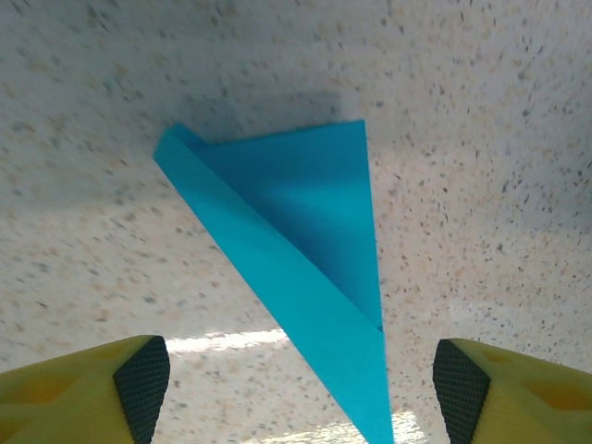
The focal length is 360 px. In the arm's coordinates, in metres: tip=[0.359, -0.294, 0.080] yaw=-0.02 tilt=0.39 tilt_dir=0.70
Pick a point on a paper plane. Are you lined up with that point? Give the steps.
Paper plane: pixel (305, 240)
Where the gripper would land: (258, 271)
Error right in the image ≈ 0.022 m
Error up in the image ≈ 0.011 m
Image right, in the arm's axes = (cos(yaw), sin(yaw)) = (cos(-0.02), sin(-0.02)) = (1.000, -0.020)
Image up, in the arm's axes = (-sin(yaw), cos(yaw)) = (0.020, 1.000)
Move = error right × image right + error up × image up = 0.022 × (1.000, -0.020) + 0.011 × (0.020, 1.000) = (0.022, 0.011) m
New position = tip + move = (0.359, -0.294) + (0.022, 0.011) = (0.381, -0.283) m
Length of the move = √(0.022² + 0.011²) = 0.025 m
Lined up (within 0.02 m)? 0.025 ≥ 0.02, so no
